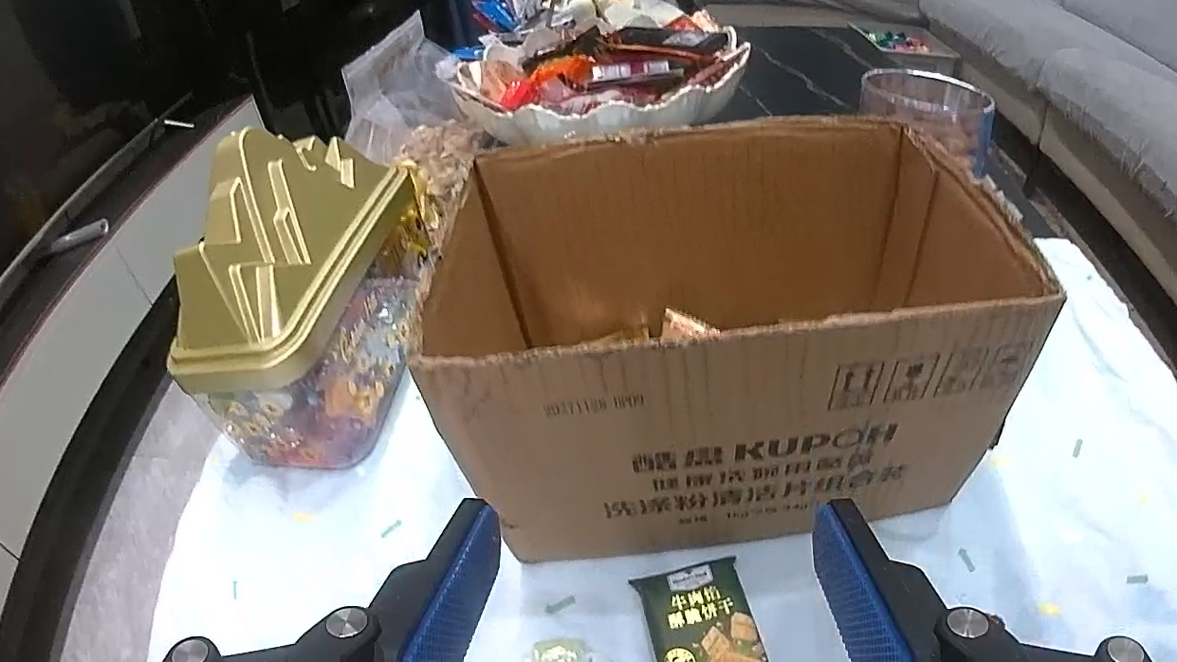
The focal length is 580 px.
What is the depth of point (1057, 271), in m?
0.397
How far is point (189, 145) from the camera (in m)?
1.039
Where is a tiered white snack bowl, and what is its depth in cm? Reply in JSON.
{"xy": [597, 84], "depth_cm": 44.4}
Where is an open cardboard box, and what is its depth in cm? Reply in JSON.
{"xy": [740, 416], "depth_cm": 19.8}
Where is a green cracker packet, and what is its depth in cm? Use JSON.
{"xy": [711, 649], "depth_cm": 23.5}
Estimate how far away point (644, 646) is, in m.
0.248
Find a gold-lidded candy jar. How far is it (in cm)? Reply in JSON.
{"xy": [294, 303], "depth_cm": 27.4}
